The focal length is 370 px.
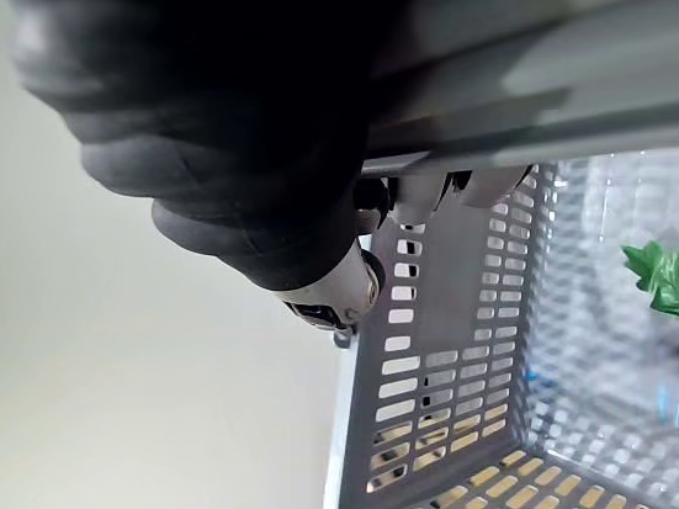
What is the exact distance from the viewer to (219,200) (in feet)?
0.215

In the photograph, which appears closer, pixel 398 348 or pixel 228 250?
pixel 228 250

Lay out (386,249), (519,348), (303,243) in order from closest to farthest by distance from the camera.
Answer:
(303,243), (386,249), (519,348)

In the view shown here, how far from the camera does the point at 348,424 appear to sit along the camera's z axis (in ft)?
0.696

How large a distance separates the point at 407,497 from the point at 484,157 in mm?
246

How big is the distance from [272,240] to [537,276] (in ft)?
0.923

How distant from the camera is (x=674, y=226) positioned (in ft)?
0.771

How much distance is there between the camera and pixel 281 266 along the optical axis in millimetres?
81

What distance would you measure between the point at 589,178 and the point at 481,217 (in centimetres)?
9.2

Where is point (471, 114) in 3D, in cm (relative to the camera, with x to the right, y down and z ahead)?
(2.4, -2.6, 6.8)

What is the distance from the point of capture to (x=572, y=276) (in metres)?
0.280

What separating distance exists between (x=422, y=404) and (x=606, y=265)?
169 millimetres

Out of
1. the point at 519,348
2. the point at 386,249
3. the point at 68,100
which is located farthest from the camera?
the point at 519,348

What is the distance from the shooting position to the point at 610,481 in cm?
25.1

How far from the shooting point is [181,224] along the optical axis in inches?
3.09

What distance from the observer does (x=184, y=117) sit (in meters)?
0.050

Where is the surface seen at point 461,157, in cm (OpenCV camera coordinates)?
(2.6, -2.1, 7.9)

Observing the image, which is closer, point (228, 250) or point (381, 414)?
point (228, 250)

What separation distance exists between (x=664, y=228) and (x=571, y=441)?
0.171 meters

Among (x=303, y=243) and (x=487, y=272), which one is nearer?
(x=303, y=243)

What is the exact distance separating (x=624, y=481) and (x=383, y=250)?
237 millimetres

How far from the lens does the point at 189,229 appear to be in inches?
3.08

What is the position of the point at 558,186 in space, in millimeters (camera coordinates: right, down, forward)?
(173, -53, 289)
